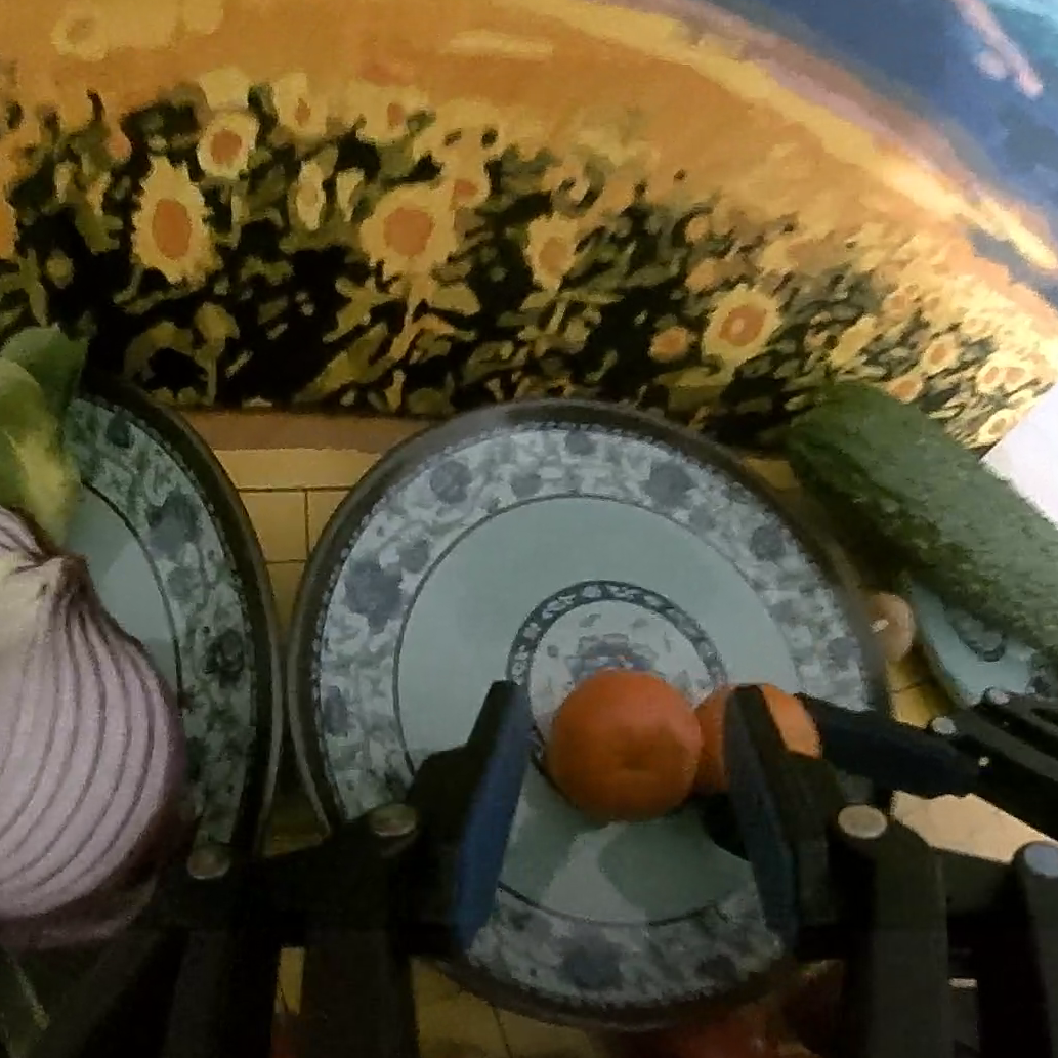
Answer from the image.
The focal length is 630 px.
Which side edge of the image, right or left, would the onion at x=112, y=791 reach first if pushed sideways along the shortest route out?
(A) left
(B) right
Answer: (A)
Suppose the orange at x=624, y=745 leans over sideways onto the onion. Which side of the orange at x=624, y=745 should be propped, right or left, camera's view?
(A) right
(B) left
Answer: (B)
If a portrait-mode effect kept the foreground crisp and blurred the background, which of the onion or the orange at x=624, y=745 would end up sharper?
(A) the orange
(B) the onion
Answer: (B)
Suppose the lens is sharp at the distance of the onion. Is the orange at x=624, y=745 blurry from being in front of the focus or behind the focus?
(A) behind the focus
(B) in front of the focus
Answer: (A)
